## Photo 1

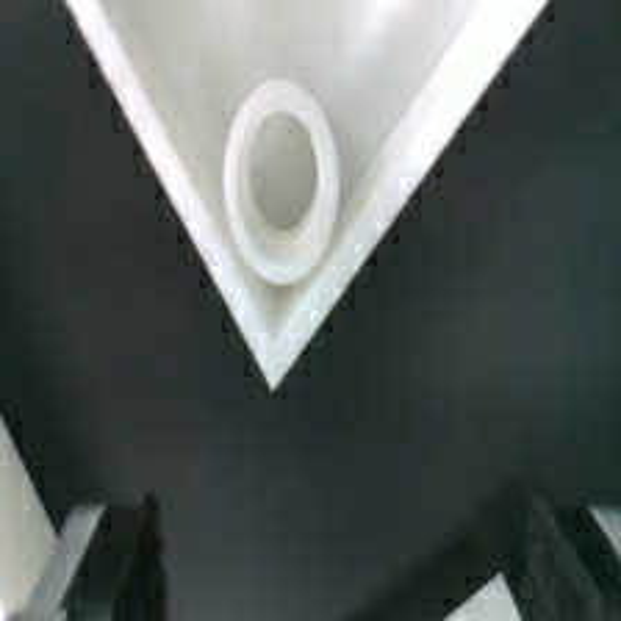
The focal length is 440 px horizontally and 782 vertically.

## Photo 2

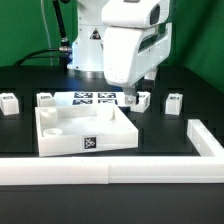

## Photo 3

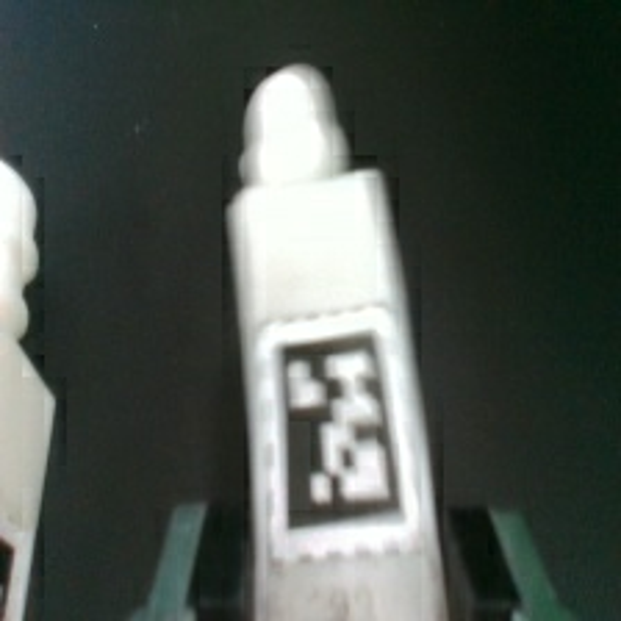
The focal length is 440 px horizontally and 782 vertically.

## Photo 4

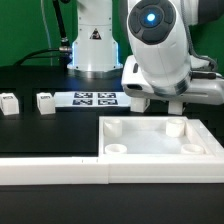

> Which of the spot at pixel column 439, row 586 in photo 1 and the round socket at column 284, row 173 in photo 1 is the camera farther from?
the spot at pixel column 439, row 586 in photo 1
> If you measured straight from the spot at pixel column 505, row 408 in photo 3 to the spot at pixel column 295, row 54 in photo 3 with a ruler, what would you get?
3.6in
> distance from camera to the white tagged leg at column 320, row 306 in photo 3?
3.6in
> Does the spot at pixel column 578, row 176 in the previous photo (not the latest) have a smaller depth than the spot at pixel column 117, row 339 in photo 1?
yes
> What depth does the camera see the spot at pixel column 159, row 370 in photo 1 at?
6.3in
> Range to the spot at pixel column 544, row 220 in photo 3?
5.1in
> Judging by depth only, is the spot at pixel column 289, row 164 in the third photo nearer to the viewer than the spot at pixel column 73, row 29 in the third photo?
yes
